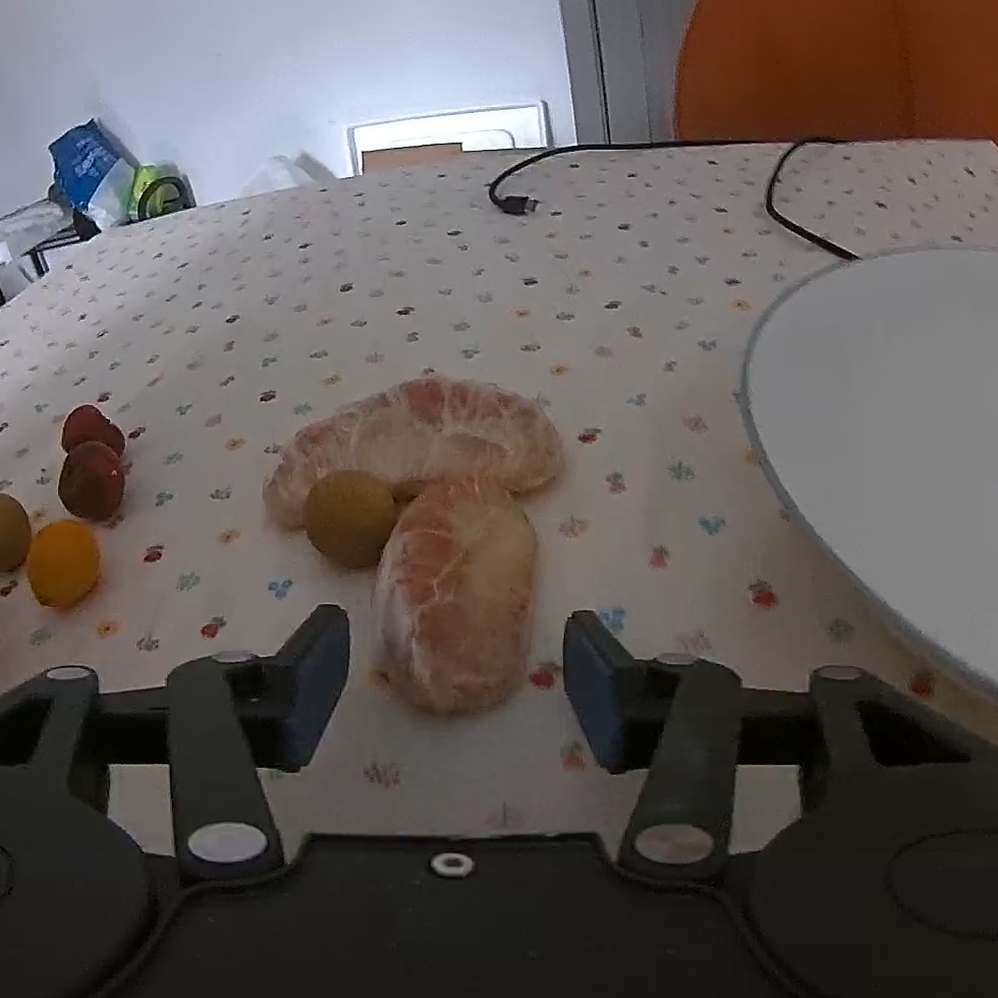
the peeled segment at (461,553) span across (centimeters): 4
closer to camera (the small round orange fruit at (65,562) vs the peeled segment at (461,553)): peeled segment
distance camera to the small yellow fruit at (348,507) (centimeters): 20
